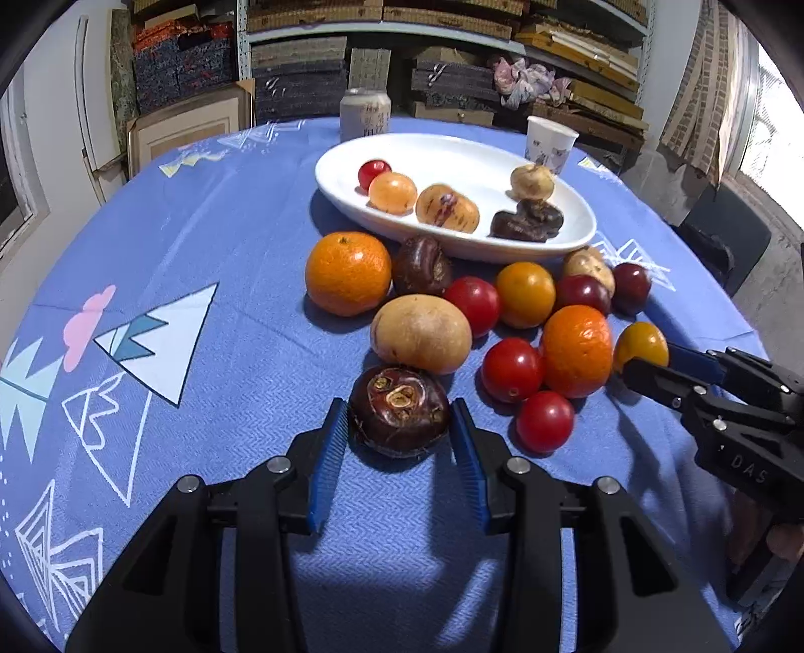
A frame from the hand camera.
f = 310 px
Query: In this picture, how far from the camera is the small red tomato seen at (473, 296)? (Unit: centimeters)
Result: ~14.9 cm.
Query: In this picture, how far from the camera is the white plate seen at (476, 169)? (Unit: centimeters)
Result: ~32.0 cm.
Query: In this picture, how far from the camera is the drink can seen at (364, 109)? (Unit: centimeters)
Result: ~30.0 cm.
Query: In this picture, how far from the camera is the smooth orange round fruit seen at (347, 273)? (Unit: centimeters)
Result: ~14.6 cm.
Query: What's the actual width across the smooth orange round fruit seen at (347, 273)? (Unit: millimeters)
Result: ~44 mm.
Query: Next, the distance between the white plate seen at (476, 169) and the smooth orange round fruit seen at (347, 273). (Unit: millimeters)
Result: ~265 mm.
